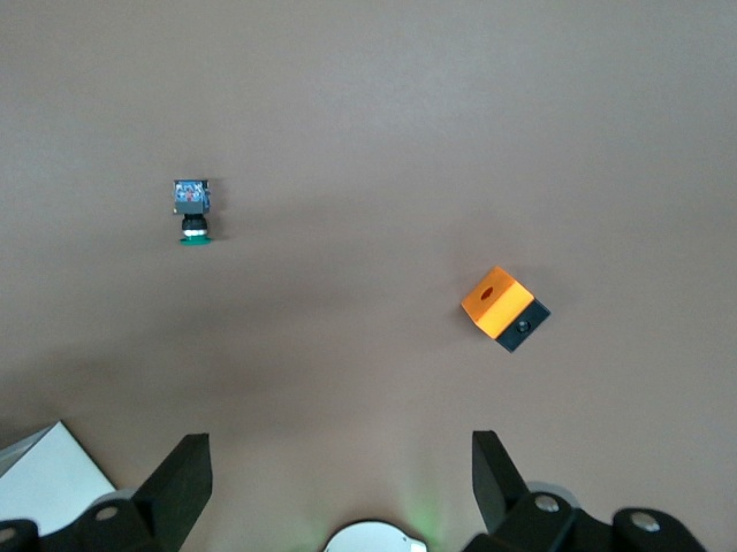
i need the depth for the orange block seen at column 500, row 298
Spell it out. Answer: Five hundred thirty-nine millimetres
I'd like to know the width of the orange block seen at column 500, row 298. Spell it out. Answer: Seventy-one millimetres
